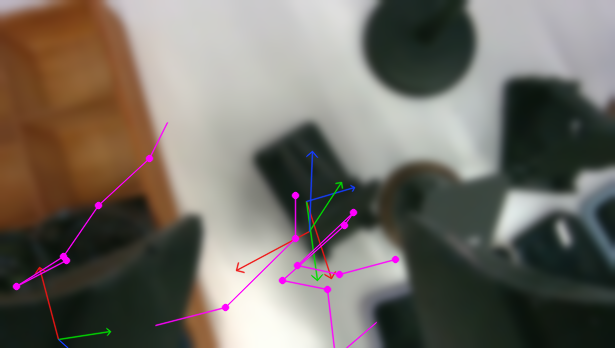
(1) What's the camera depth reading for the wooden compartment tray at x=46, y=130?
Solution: Close to 29.7 cm.
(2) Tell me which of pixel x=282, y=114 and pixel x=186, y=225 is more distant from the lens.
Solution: Pixel x=282, y=114 is deeper.
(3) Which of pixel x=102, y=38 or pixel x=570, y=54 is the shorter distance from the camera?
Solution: Looks like pixel x=102, y=38.
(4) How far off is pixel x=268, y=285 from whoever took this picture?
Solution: Somewhere near 31.9 cm.
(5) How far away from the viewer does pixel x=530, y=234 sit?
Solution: Approximately 33.1 cm.
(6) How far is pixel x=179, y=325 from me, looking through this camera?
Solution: About 11.8 cm.
